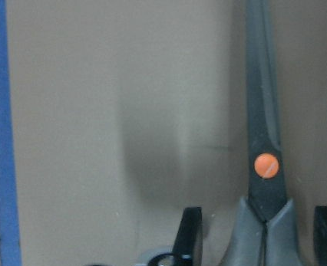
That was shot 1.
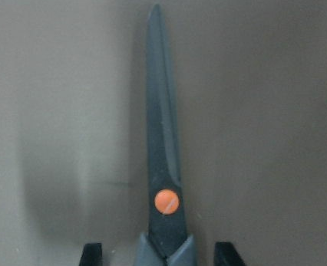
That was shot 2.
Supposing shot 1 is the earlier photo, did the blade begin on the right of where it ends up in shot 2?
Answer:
yes
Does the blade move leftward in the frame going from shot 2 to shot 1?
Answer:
no
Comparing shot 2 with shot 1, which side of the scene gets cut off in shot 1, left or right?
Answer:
right
